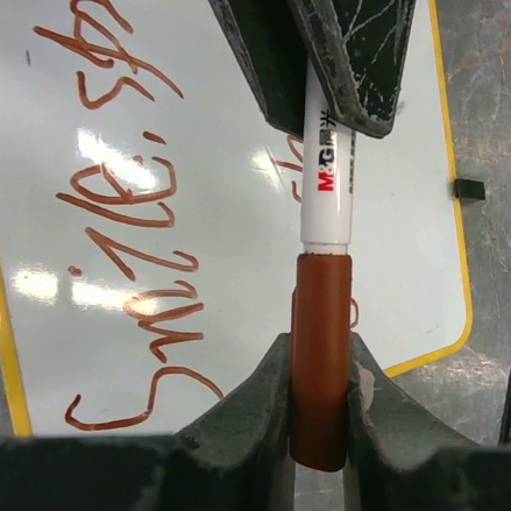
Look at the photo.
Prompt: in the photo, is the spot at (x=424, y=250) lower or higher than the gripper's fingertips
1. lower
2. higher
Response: 2. higher

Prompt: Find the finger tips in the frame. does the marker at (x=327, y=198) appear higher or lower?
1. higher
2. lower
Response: 1. higher

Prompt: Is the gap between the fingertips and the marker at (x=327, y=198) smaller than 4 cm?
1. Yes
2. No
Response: 2. No

